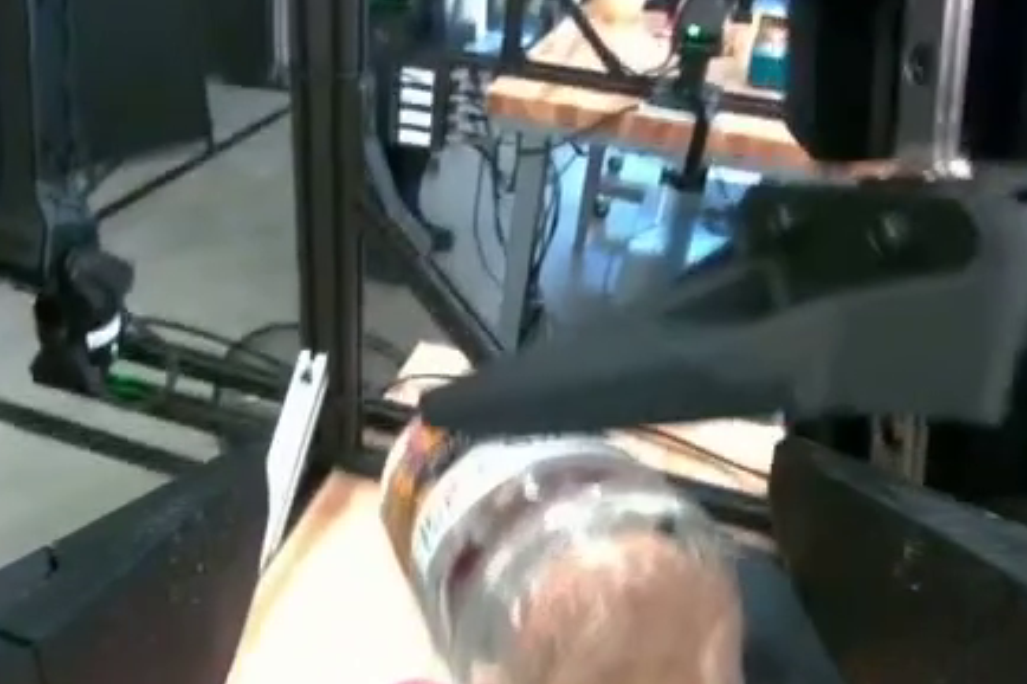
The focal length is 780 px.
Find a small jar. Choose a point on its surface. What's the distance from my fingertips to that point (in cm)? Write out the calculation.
Where the fingertips would meet: at (540, 488), depth ≈ 10.9 cm
Small jar: at (566, 562), depth ≈ 8.6 cm
Forward = object depth - fingertip depth = 8.6 - 10.9 = -2.3 cm
Right of the fingertips ≈ 0.1 cm
Down from the fingertips ≈ 0.4 cm
Total distance = √(forward² + right² + down²) = √((-2.3)² + 0.1² + 0.4²) = 2.3 cm
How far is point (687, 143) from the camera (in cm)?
145.7
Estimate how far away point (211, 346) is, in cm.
70.4
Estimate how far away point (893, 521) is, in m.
0.082
